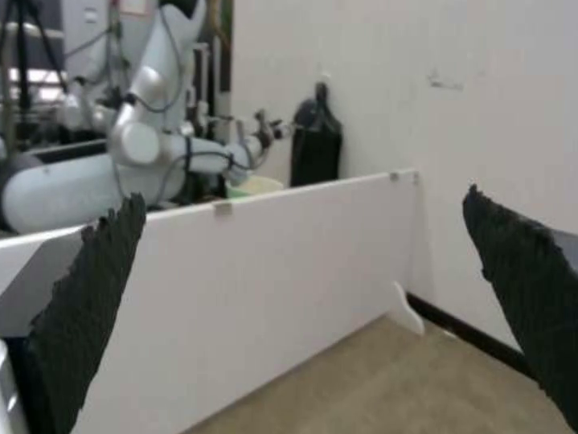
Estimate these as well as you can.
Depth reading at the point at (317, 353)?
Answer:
119.6 centimeters
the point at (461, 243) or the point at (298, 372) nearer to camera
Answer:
the point at (298, 372)
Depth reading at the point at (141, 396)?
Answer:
80.5 centimeters
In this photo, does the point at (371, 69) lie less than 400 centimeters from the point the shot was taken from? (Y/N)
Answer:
Y
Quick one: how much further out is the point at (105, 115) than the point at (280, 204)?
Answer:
37.9 centimeters
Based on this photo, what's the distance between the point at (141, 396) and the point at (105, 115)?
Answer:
86.3 centimeters
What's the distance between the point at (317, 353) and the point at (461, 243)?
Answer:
59.4 centimeters
